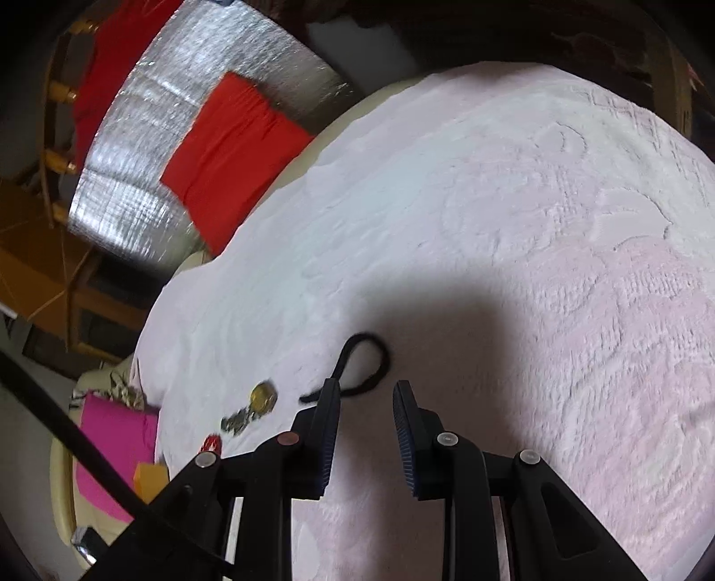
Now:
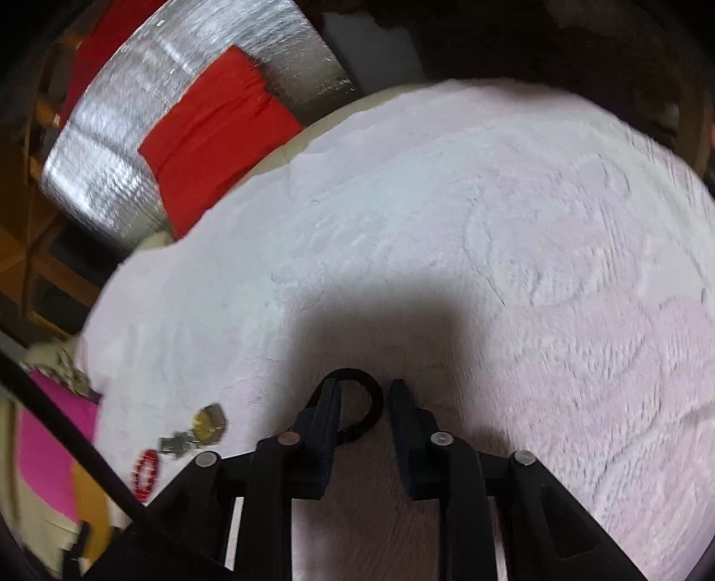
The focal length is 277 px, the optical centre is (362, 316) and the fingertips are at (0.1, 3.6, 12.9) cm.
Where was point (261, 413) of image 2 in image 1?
[303, 380]
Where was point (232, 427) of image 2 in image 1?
[280, 396]
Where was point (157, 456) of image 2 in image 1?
[218, 438]
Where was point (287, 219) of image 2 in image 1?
[309, 225]
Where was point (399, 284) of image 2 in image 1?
[397, 264]
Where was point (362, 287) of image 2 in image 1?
[370, 271]
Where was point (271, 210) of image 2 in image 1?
[295, 219]
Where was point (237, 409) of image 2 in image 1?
[284, 380]
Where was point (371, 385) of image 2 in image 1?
[380, 344]
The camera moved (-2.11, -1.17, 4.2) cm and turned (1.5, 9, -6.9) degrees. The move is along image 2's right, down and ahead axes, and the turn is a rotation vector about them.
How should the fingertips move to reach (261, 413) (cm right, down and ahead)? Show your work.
In image 1: (303, 380)
Lens distortion: too large to triangulate
Depth ~ 14.4 cm
Right of the camera ~ -5.8 cm
Down from the camera ~ 5.5 cm
From the fingertips = (right, down, depth) - fingertips = (-5.8, 5.5, 14.4) - (0.1, 3.6, 12.9) = (-5.9, 1.9, 1.5) cm
If I closed now, would that point be between the fingertips? no
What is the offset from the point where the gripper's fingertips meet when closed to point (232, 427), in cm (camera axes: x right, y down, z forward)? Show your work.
In image 1: (280, 396)
Lens distortion: too large to triangulate
Depth ~ 15.0 cm
Right of the camera ~ -8.2 cm
Down from the camera ~ 6.9 cm
From the fingertips = (right, down, depth) - fingertips = (-8.2, 6.9, 15.0) - (0.1, 3.6, 12.9) = (-8.3, 3.3, 2.1) cm
If I closed now, would that point be between the fingertips? no
